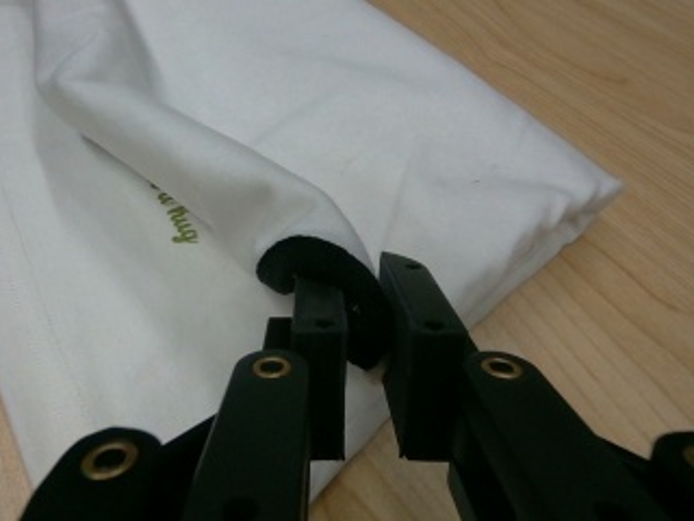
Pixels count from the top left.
extra camera distance the spot at (617, 22) compared to the spot at (74, 309) - 129mm
the spot at (53, 309) camera depth - 145mm
the spot at (497, 402) z-depth - 64mm
the spot at (497, 402)–the spot at (163, 140) distance - 107mm
sensor-to-spot at (677, 176) distance - 204mm
